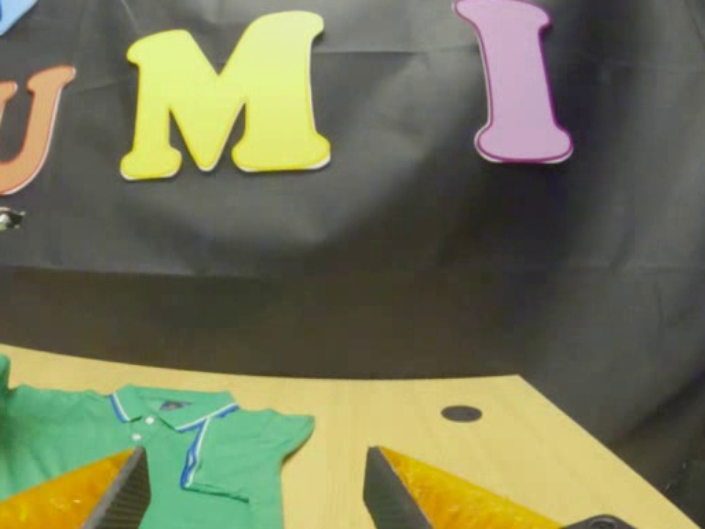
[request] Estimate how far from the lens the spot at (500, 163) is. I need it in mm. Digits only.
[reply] 593
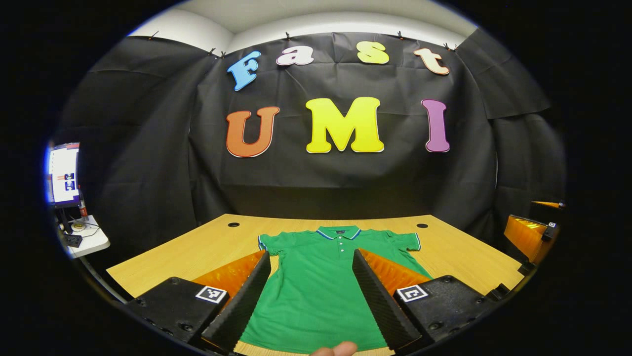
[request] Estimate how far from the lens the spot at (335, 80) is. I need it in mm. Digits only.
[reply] 602
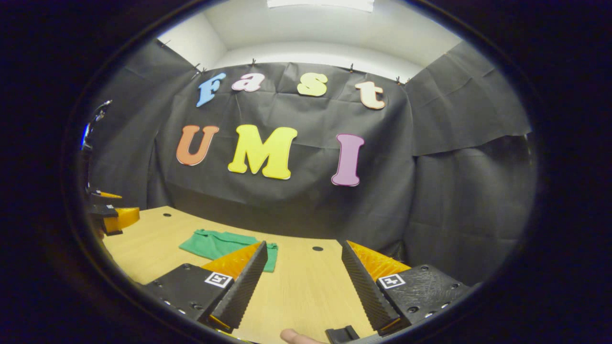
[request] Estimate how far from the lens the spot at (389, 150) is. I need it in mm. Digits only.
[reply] 789
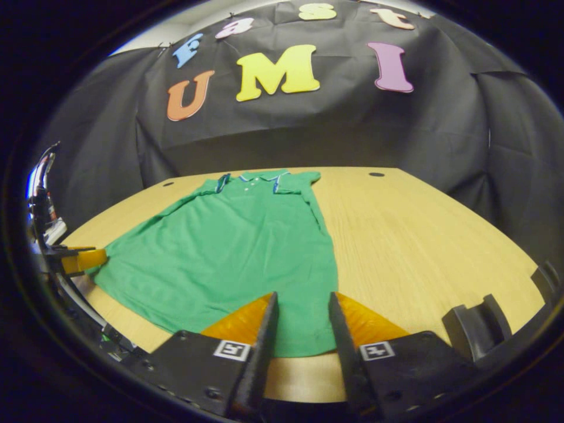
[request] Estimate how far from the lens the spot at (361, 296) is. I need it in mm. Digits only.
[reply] 156
